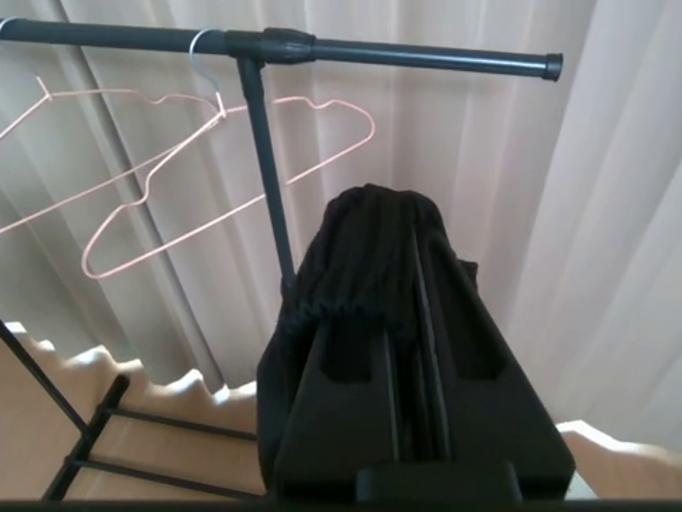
Query: closer to camera: the surface at [466, 34] or the surface at [151, 276]?
Result: the surface at [466, 34]
Query: closer to camera: the surface at [139, 135] or the surface at [374, 23]?
Result: the surface at [374, 23]
Query: closer to camera: the surface at [578, 305] or the surface at [446, 182]?
Result: the surface at [446, 182]
Query: What is the direct line distance between the surface at [466, 34] and the surface at [139, 135]?
Result: ~23.5 in
Query: For this image, determine the depth of the surface at [671, 199].
Result: ~27.3 in
Query: Taking depth into account, what's the distance between the surface at [578, 305] and the surface at [671, 199]?
Result: ~11.6 in
Query: how far between the surface at [151, 276] and the surface at [374, 23]
Result: ~34.9 in
